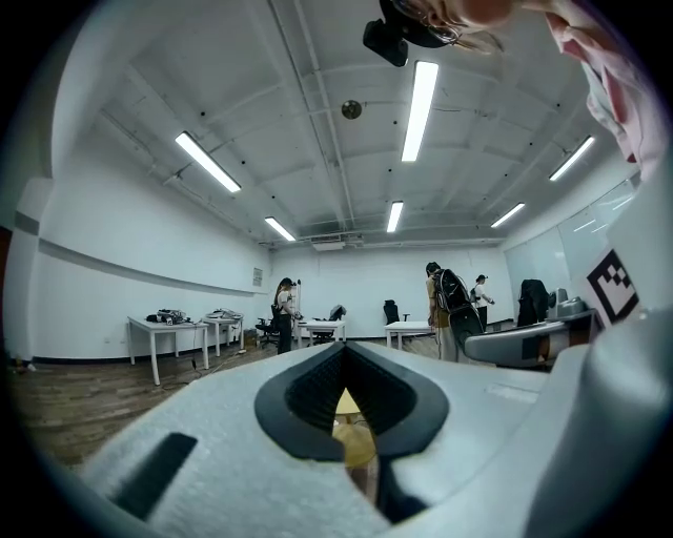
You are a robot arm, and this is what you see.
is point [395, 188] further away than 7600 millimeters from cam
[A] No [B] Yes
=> A
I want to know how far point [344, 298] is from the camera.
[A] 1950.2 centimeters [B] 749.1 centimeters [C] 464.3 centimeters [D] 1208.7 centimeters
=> C
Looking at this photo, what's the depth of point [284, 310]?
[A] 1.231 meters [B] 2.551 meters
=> B
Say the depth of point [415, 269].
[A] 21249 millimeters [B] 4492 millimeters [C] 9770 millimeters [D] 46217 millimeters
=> B
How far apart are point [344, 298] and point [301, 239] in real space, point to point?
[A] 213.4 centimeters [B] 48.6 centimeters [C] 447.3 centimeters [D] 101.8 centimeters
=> A
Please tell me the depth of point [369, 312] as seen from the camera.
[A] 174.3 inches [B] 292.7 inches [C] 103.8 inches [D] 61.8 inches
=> A
